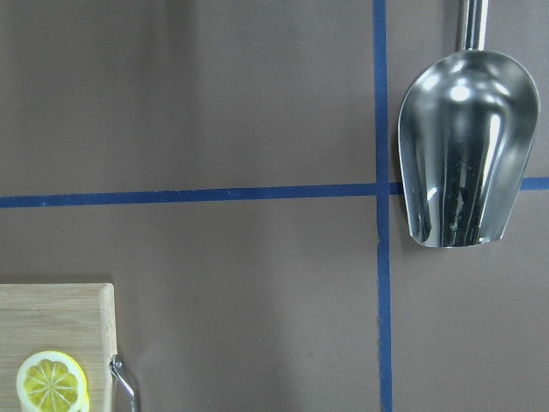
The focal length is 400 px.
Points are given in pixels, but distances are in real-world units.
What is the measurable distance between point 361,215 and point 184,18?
218 millimetres

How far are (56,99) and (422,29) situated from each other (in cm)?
30.9

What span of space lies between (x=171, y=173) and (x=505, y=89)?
0.855 feet

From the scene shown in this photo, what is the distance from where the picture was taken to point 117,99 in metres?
0.334

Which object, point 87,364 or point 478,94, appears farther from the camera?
point 87,364

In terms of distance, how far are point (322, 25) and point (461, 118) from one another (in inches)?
5.18

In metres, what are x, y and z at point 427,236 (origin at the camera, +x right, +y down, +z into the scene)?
(0.119, 0.025, 0.311)

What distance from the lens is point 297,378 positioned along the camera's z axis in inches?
13.34

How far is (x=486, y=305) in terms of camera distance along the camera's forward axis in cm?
32.6

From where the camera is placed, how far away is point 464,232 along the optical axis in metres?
0.304

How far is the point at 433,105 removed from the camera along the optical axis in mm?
286

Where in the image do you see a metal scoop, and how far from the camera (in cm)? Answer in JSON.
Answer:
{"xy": [463, 145], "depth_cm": 28.8}

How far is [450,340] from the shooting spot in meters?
0.329

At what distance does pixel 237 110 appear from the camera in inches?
12.93

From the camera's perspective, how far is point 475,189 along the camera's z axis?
0.965ft

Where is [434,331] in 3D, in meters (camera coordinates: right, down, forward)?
(0.132, 0.106, 0.329)
